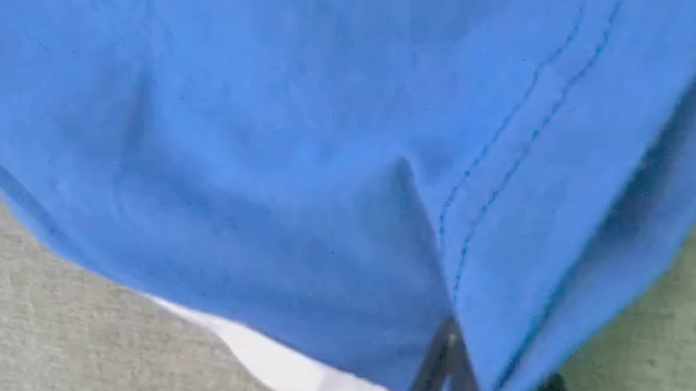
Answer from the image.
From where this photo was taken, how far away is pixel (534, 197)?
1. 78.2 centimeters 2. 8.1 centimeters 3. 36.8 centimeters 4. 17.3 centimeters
2.

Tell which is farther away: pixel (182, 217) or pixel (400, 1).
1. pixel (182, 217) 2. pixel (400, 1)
1.

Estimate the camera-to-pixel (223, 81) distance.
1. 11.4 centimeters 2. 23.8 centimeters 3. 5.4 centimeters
1.

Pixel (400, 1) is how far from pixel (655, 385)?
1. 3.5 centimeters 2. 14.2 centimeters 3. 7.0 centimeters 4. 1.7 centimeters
3.

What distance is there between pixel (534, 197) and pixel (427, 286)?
2.3 centimeters

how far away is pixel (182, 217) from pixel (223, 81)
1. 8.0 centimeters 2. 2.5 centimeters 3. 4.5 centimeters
2.

